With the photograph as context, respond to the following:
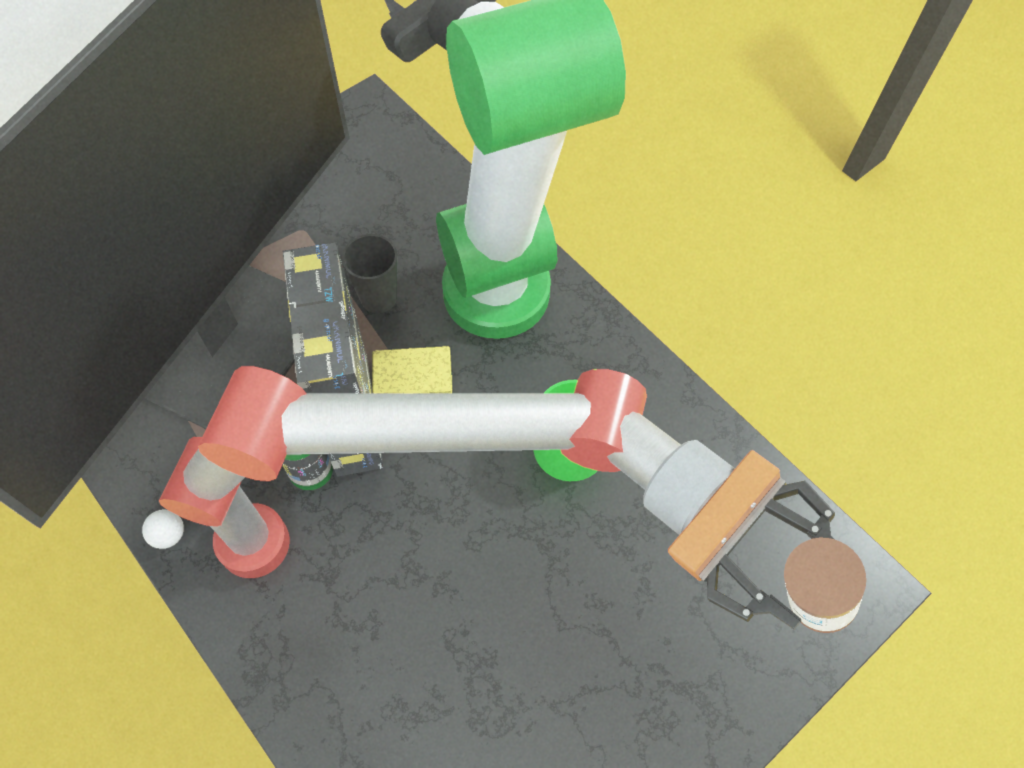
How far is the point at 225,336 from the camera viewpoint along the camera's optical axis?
111.1cm

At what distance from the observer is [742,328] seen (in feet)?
7.28

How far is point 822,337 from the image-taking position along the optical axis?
2.21 m

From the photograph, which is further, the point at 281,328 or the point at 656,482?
the point at 281,328

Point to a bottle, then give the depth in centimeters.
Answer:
(824, 584), 56.6 centimeters

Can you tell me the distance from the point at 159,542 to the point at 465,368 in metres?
0.41

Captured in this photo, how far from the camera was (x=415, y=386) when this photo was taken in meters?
1.07

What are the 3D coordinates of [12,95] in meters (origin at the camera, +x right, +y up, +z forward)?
(-0.652, 0.377, 1.159)

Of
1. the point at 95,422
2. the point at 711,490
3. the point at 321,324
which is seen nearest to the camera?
the point at 711,490

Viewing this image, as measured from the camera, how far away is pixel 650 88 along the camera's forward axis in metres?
2.60

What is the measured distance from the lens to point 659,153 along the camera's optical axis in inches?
97.77

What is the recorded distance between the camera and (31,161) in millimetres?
711

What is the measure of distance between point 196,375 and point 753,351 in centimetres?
147.3

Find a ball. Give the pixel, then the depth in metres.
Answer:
[162,529], 0.969 metres

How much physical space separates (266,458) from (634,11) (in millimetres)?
2506

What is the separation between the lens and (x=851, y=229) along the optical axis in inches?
93.16

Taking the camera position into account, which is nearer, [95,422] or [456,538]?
[95,422]

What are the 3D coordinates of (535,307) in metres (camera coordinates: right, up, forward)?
(0.030, 0.096, 1.115)

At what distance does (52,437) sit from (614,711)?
0.63m
